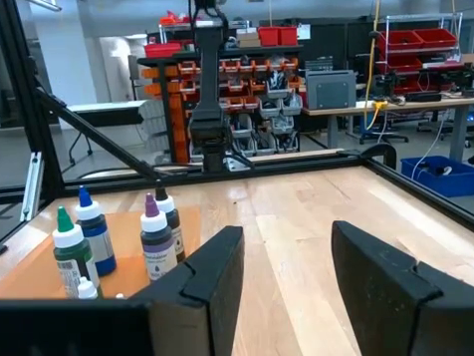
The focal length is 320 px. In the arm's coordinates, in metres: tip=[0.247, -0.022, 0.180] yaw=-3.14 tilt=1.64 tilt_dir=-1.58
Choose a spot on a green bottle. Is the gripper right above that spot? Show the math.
Green bottle: at (73, 252)
Spot straight below the gripper: below the image
Error right in the image ≈ -0.190 m
Error up in the image ≈ 0.165 m
Image right, in the arm's axes = (cos(yaw), sin(yaw)) = (cos(-3.14), sin(-3.14)) = (-1.000, -0.002)
Image up, in the arm's axes = (-sin(yaw), cos(yaw)) = (0.002, -1.000)
Move = error right × image right + error up × image up = -0.190 × (-1.000, -0.002) + 0.165 × (0.002, -1.000) = (0.190, -0.165) m
Goal = tip + move = (0.247, -0.022) + (0.190, -0.165) = (0.437, -0.187) m
Length of the move = √(0.190² + (-0.165)²) = 0.252 m
Lined up (within 0.02 m)? 0.252 ≥ 0.02, so no
